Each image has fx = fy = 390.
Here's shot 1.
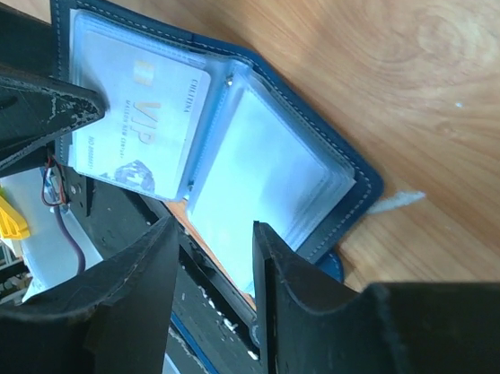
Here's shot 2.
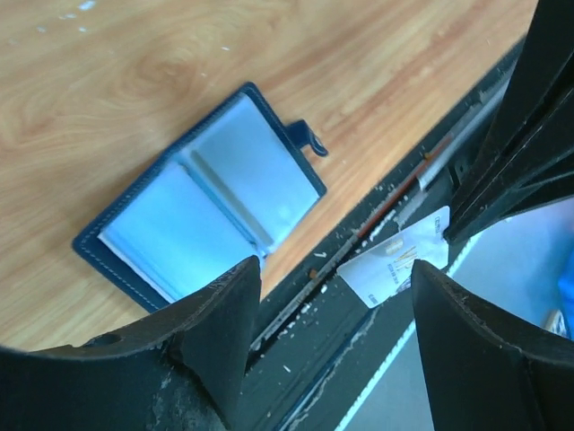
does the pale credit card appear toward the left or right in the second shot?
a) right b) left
a) right

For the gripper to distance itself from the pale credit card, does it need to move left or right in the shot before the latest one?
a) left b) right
b) right

